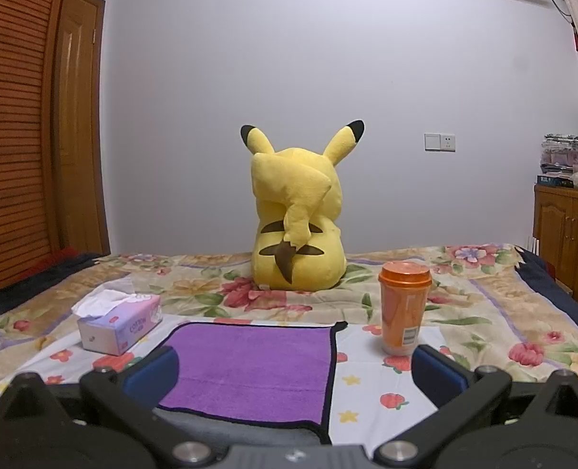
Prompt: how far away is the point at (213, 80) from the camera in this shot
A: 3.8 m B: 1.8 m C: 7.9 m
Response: B

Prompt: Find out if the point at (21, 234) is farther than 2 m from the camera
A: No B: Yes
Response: A

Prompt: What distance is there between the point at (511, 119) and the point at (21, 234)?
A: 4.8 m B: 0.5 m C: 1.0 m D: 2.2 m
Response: D

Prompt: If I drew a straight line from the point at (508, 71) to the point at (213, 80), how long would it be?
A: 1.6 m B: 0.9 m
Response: A

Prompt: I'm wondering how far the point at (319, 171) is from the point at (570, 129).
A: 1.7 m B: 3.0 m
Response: A

